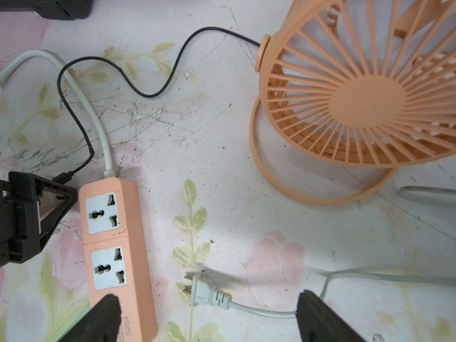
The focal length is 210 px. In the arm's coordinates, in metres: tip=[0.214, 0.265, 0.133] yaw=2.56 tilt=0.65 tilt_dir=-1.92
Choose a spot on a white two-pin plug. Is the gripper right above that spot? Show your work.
White two-pin plug: at (204, 294)
Where the gripper would land: (228, 258)
Gap right in the picture ≈ -0.021 m
Gap up in the picture ≈ -0.028 m
Picture right, in the arm's axes = (cos(yaw), sin(yaw)) = (cos(2.56), sin(2.56)) = (-0.836, 0.549)
Picture up, in the arm's axes = (-sin(yaw), cos(yaw)) = (-0.549, -0.836)
Move = gap right * picture right + gap up * picture up = -0.021 * (-0.836, 0.549) + (-0.028) * (-0.549, -0.836) = (0.033, 0.012) m
Goal = tip + move = (0.214, 0.265) + (0.033, 0.012) = (0.247, 0.277) m
Length of the move = sqrt(0.033^2 + 0.012^2) = 0.035 m
Lined up (within 0.02 m)? 0.035 >= 0.02, so no
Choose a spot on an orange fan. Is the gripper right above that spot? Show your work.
Orange fan: at (370, 97)
Where the gripper would land: (228, 258)
Gap right in the picture ≈ 0.091 m
Gap up in the picture ≈ 0.100 m
Picture right, in the arm's axes = (cos(yaw), sin(yaw)) = (cos(2.56), sin(2.56)) = (-0.836, 0.549)
Picture up, in the arm's axes = (-sin(yaw), cos(yaw)) = (-0.549, -0.836)
Move = gap right * picture right + gap up * picture up = 0.091 * (-0.836, 0.549) + 0.100 * (-0.549, -0.836) = (-0.131, -0.034) m
Goal = tip + move = (0.214, 0.265) + (-0.131, -0.034) = (0.083, 0.231) m
Length of the move = sqrt((-0.131)^2 + (-0.034)^2) = 0.135 m
Lined up (within 0.02 m)? 0.135 >= 0.02, so no
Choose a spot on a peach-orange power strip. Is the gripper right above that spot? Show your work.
Peach-orange power strip: at (116, 254)
Where the gripper would land: (228, 258)
Gap right in the picture ≈ -0.106 m
Gap up in the picture ≈ 0.005 m
Picture right, in the arm's axes = (cos(yaw), sin(yaw)) = (cos(2.56), sin(2.56)) = (-0.836, 0.549)
Picture up, in the arm's axes = (-sin(yaw), cos(yaw)) = (-0.549, -0.836)
Move = gap right * picture right + gap up * picture up = -0.106 * (-0.836, 0.549) + 0.005 * (-0.549, -0.836) = (0.086, -0.062) m
Goal = tip + move = (0.214, 0.265) + (0.086, -0.062) = (0.300, 0.203) m
Length of the move = sqrt(0.086^2 + (-0.062)^2) = 0.106 m
Lined up (within 0.02 m)? 0.106 >= 0.02, so no
